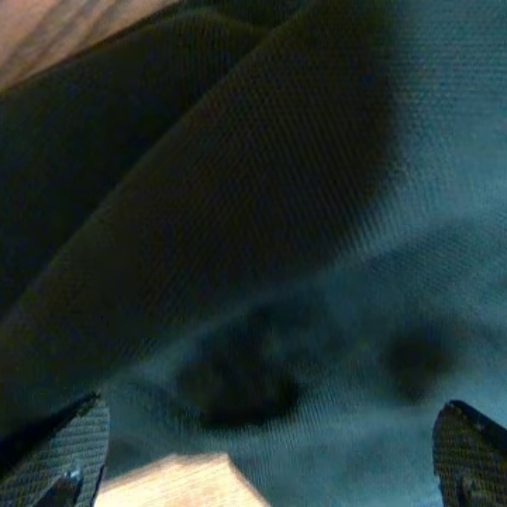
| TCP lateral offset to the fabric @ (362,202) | 1.8 centimetres to the right. |
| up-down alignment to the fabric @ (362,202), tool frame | 4.2 centimetres up. |
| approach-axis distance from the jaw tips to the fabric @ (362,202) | 1.4 centimetres. |
